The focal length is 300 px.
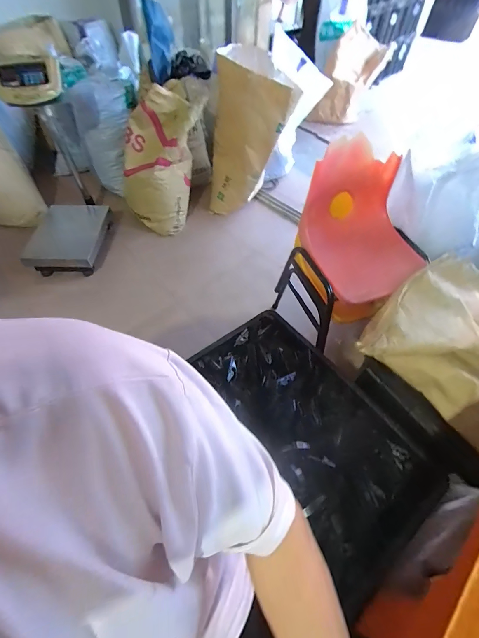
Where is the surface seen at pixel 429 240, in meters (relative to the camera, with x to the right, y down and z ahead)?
(0.636, -0.263, 0.989)

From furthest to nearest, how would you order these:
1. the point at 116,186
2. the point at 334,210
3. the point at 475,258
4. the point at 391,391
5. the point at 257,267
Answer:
the point at 116,186, the point at 257,267, the point at 475,258, the point at 334,210, the point at 391,391

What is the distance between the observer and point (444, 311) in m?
0.79

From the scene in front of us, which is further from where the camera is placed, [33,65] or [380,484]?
[33,65]

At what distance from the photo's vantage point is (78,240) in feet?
5.37

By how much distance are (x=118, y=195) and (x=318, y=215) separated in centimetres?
134.0

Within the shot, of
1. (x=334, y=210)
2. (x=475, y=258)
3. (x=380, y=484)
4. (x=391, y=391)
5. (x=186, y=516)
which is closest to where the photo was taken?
(x=186, y=516)

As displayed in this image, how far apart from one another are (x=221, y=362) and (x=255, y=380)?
101 mm

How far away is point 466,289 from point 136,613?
103.5 cm

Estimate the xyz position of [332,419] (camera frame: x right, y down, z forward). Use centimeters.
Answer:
(22.5, 24.2, 71.2)

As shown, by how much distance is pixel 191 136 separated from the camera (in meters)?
1.57

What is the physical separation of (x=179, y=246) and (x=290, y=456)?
1258mm

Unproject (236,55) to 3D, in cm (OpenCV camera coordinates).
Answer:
(-1.2, -116.4, 130.5)

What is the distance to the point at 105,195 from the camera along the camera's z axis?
1.72m

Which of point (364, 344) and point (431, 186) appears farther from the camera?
point (431, 186)

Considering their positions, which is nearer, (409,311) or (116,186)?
(409,311)

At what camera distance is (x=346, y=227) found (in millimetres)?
988

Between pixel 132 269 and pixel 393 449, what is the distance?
1.49 m

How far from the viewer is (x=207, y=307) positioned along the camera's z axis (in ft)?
5.22

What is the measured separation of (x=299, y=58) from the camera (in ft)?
5.47

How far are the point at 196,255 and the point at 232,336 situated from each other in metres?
0.87

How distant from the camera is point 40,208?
1.53 meters

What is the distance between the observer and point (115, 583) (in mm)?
161
